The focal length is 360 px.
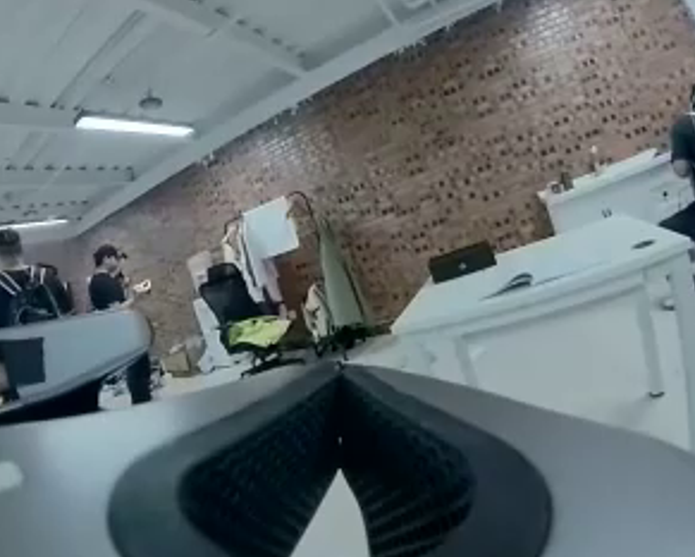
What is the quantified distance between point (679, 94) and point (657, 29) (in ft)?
1.812

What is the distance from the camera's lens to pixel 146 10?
1.617 meters

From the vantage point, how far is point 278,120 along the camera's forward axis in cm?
339.5

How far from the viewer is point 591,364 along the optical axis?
1.744 metres

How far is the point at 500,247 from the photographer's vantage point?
9.429ft

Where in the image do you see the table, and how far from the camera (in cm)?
[560, 285], 81.2 cm

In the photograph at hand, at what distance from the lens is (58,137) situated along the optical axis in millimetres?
2934

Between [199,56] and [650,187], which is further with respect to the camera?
[199,56]

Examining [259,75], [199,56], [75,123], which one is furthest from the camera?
[259,75]

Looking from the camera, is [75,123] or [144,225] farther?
[144,225]

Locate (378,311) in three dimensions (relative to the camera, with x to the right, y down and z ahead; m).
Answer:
(0.295, 0.322, 3.492)

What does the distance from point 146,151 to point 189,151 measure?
0.794 m

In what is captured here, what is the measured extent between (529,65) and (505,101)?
0.362 meters

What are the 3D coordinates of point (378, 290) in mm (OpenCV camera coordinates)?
(292, 116, 3431)

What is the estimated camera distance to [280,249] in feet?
10.664

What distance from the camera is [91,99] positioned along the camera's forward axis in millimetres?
2546

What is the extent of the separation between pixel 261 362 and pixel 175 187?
2452 mm

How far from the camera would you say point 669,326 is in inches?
64.51
